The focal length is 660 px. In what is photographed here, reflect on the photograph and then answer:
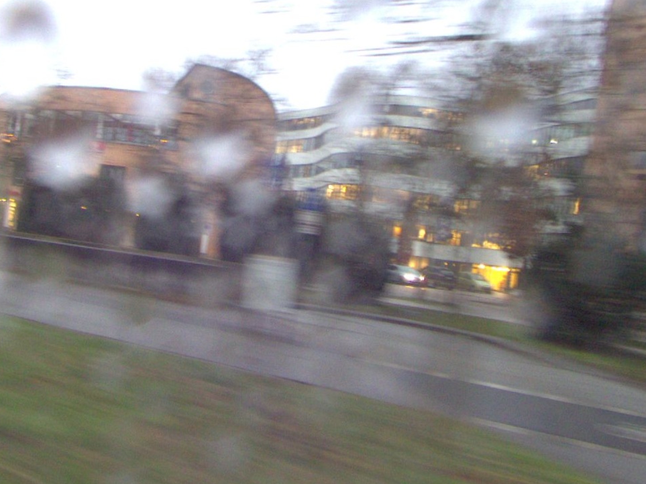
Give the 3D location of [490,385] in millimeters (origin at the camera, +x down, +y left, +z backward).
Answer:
(1822, -2151, -8994)

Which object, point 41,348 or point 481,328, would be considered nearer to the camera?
point 41,348

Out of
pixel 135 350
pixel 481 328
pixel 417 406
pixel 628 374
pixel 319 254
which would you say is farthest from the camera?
pixel 319 254

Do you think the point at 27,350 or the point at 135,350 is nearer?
the point at 27,350

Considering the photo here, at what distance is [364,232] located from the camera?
694 inches

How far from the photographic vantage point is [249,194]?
21789 millimetres

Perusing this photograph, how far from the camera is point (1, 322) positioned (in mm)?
8266

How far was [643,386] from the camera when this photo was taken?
34.7 feet

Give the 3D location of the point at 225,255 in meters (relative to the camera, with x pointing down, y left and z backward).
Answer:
(0.42, 3.22, -21.44)

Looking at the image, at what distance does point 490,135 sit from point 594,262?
8.79m

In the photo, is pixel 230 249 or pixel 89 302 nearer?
pixel 89 302

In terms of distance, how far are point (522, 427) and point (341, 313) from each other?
30.3 ft

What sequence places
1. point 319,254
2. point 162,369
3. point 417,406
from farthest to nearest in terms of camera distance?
point 319,254, point 417,406, point 162,369

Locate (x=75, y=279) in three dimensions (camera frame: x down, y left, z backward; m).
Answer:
(0.87, 5.90, -15.11)

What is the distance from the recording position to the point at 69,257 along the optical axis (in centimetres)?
1523

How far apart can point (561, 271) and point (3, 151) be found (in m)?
16.2

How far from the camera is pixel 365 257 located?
17.6 m

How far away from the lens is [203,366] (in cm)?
733

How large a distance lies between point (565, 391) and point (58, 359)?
6.55m

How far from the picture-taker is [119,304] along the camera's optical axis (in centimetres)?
1213

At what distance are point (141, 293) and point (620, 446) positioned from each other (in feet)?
33.8

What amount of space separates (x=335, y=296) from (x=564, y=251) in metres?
5.76

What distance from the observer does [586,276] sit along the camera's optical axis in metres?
13.4
